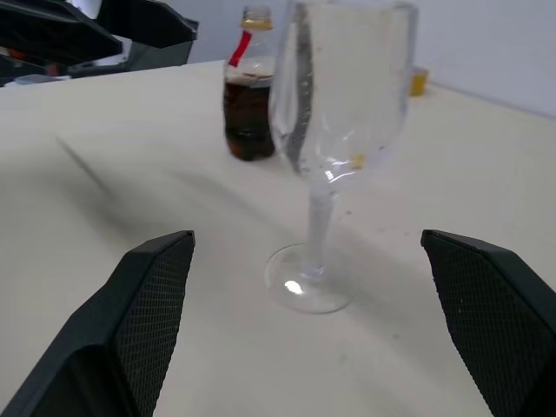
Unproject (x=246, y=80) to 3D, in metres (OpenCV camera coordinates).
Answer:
(-0.028, -0.131, 0.345)

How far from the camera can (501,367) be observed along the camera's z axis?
0.07m

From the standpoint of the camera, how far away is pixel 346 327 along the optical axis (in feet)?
0.72

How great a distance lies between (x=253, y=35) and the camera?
331 millimetres

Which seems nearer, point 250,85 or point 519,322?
point 519,322

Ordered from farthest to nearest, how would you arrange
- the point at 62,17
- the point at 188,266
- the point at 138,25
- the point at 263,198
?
the point at 263,198
the point at 138,25
the point at 62,17
the point at 188,266

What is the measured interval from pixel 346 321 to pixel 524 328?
0.17m

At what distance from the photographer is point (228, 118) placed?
1.227ft

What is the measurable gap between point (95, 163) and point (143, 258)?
0.35 metres

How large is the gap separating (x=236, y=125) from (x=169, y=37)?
0.519 feet

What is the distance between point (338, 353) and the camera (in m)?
0.20

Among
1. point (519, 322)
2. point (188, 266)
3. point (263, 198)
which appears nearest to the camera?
point (519, 322)

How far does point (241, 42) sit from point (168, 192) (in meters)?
0.17

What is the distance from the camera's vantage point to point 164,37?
21.8 centimetres

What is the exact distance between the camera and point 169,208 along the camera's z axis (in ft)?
1.04

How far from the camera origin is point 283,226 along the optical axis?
298mm

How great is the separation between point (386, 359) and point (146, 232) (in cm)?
20.5

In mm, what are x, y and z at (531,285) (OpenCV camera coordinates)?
(50, 14, 65)

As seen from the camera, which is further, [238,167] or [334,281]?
[238,167]

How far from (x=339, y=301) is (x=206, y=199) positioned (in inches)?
6.40

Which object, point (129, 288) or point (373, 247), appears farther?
point (373, 247)

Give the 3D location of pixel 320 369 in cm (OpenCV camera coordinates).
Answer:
(2.6, 9.1, 19.5)

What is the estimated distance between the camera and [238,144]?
1.259 ft
